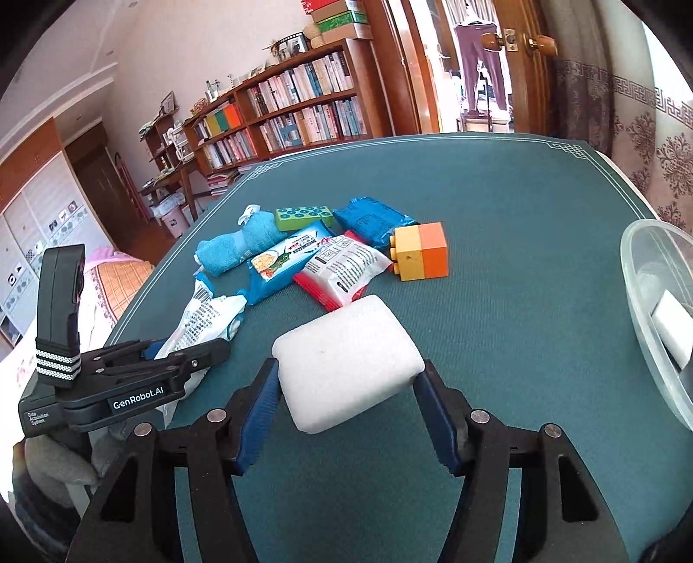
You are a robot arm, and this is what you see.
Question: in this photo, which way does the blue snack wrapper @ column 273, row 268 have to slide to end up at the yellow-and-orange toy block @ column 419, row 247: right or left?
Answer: right

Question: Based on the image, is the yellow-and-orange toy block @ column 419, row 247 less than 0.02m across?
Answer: no

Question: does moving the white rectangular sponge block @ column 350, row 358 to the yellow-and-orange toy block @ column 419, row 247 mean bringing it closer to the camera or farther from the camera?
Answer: farther

